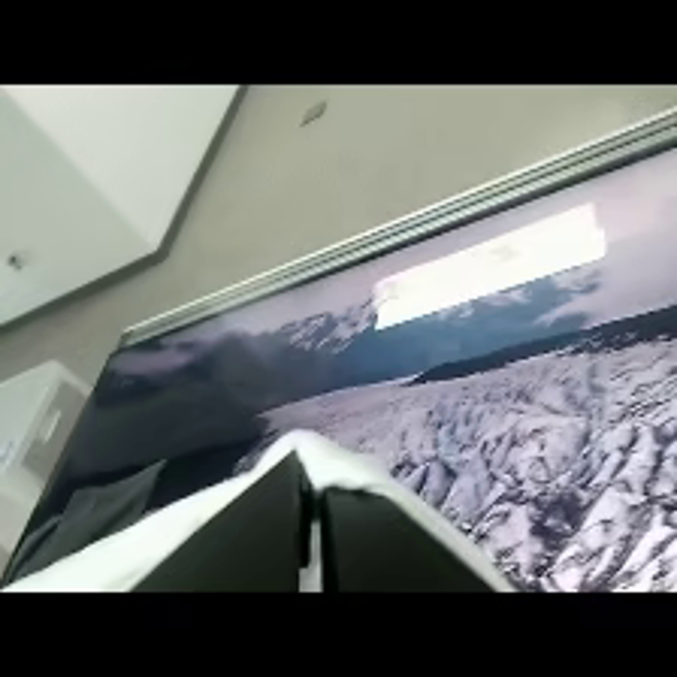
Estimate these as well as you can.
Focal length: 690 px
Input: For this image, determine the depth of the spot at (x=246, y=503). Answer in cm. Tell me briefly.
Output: Looking through the camera, the spot at (x=246, y=503) is about 13.0 centimetres away.
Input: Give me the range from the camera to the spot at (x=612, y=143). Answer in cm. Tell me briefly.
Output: The spot at (x=612, y=143) appears at a camera distance of 94.4 centimetres.
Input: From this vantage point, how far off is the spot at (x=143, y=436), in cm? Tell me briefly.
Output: Measured from the camera, the spot at (x=143, y=436) is 117.8 centimetres away.
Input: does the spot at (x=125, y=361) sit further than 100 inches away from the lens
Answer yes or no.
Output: No.
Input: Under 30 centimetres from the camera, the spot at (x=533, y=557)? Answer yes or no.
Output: No.
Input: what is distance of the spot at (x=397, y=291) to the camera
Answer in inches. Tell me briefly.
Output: The estimated depth of the spot at (x=397, y=291) from the camera is 40.3 inches.
